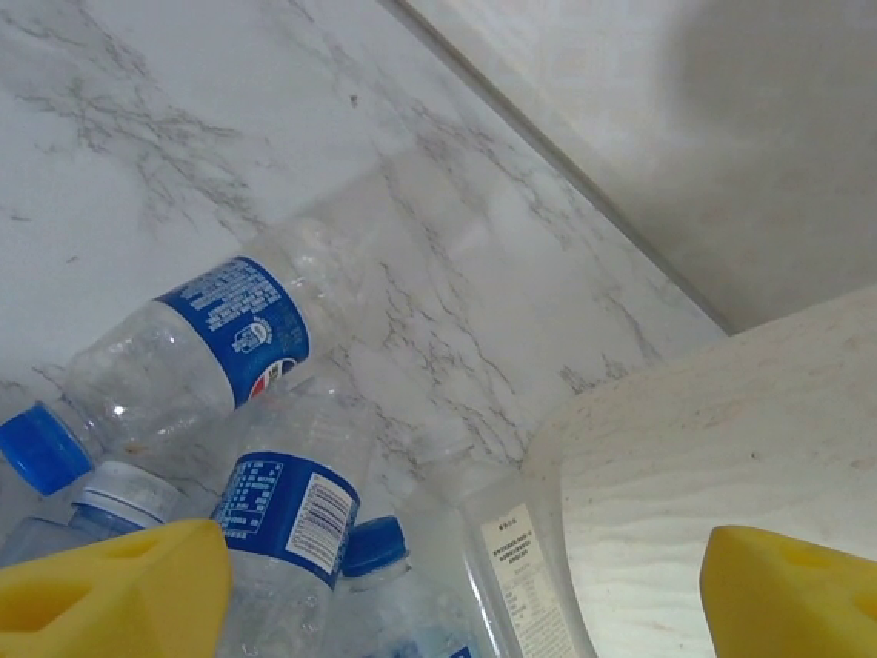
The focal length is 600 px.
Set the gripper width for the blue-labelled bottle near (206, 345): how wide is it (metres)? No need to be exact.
~0.05 metres.
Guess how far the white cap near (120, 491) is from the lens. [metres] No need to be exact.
~0.21 metres.
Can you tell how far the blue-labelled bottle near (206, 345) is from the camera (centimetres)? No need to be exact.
~23 centimetres.
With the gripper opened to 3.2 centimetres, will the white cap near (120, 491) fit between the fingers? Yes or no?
Yes.
